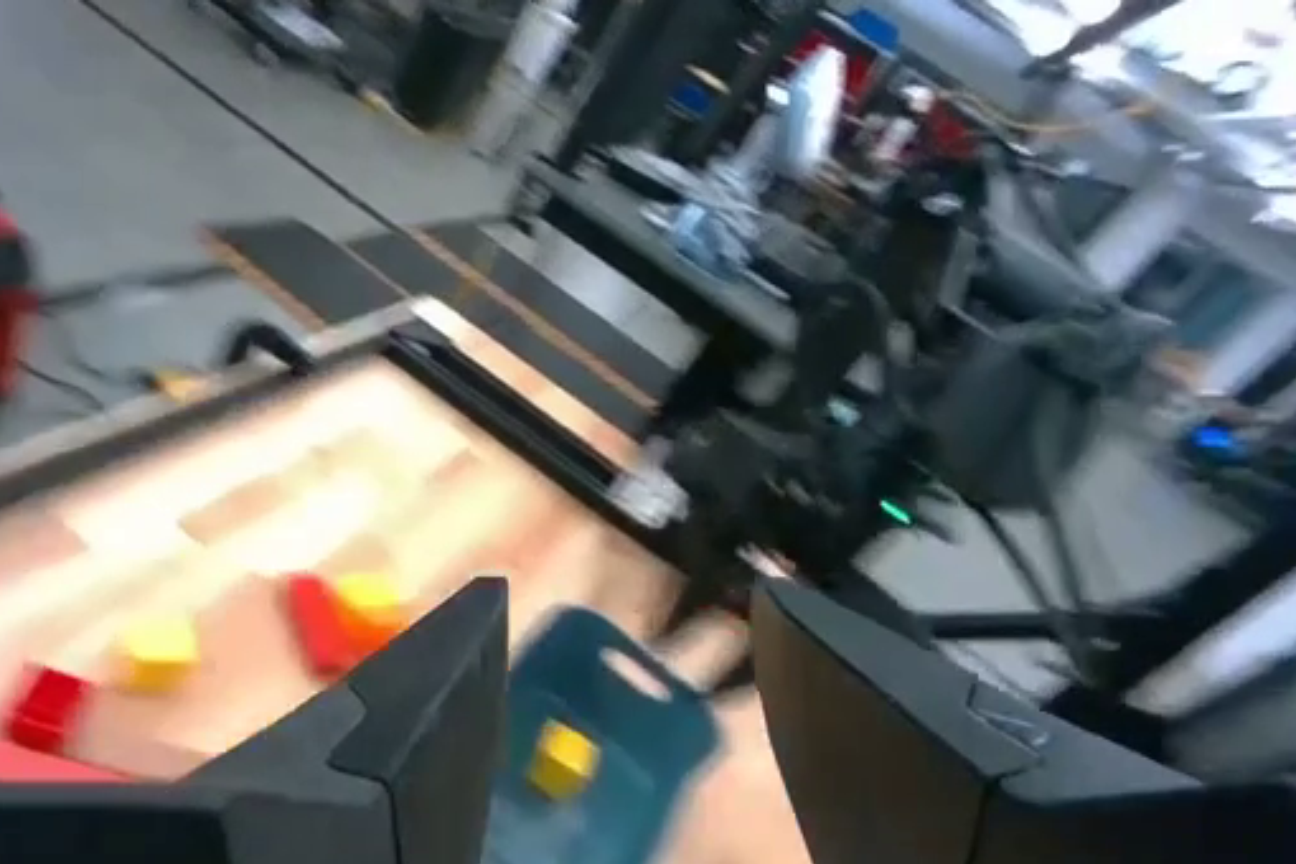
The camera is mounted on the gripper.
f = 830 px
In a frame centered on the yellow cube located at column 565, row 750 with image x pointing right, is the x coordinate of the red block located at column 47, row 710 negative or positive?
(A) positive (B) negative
B
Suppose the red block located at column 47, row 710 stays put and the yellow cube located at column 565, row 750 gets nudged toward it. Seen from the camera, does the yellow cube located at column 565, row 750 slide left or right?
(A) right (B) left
B
